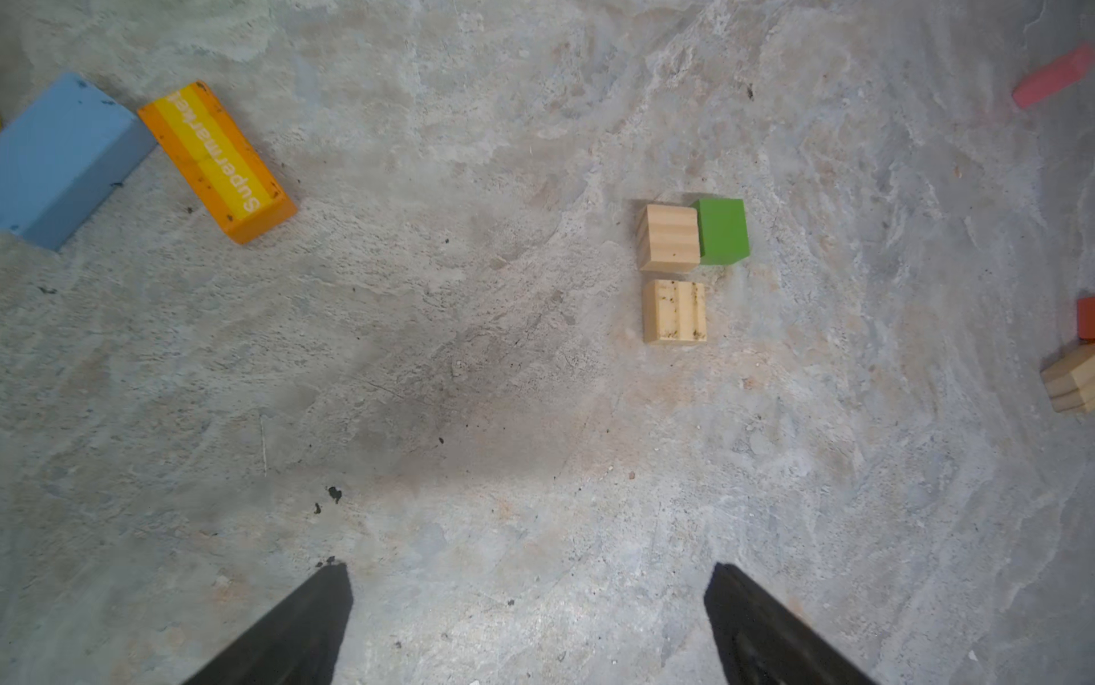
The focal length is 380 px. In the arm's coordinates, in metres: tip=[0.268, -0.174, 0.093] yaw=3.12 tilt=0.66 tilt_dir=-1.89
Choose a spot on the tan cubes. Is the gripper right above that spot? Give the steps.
Tan cubes: pixel (672, 238)
Spot straight below the gripper: (481, 512)
Gap right in the image ≈ 0.097 m
Gap up in the image ≈ 0.130 m
Image right, in the arm's axes = (cos(yaw), sin(yaw)) = (cos(3.12), sin(3.12)) = (-1.000, 0.022)
Image up, in the arm's axes = (-sin(yaw), cos(yaw)) = (-0.022, -1.000)
Move = gap right × image right + gap up × image up = 0.097 × (-1.000, 0.022) + 0.130 × (-0.022, -1.000) = (-0.100, -0.128) m
Goal = tip + move = (0.268, -0.174) + (-0.100, -0.128) = (0.168, -0.302) m
Length of the move = √((-0.100)² + (-0.128)²) = 0.162 m
Lined up (within 0.02 m)? 0.162 ≥ 0.02, so no
